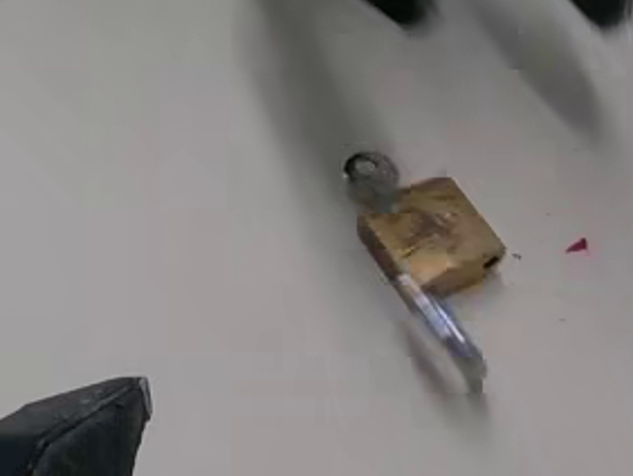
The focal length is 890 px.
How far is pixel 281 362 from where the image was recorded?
17.7cm

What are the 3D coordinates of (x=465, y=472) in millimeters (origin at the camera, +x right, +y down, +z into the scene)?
(29, 45, 167)

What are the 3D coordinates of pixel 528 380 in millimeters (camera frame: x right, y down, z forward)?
(44, 30, 180)

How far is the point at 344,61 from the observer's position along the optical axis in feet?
0.758

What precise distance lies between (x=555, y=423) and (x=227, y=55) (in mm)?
121

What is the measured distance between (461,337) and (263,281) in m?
0.043

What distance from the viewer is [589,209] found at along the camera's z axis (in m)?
0.211

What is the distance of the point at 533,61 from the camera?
0.786ft

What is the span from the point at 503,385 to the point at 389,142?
6.8 cm

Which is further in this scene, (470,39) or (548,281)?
(470,39)

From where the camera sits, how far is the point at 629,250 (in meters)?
0.205

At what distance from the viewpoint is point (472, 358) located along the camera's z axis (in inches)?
7.15

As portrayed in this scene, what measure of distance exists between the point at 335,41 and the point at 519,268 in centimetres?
8.0

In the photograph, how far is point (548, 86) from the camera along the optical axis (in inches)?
9.25

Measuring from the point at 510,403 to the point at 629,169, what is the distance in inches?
3.07

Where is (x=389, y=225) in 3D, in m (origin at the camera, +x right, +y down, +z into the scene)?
(0.016, -0.002, 0.193)

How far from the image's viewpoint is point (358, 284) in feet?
0.624

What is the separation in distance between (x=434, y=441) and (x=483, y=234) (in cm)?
4.9

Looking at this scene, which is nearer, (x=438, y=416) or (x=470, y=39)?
(x=438, y=416)

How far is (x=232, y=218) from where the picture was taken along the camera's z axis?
197mm
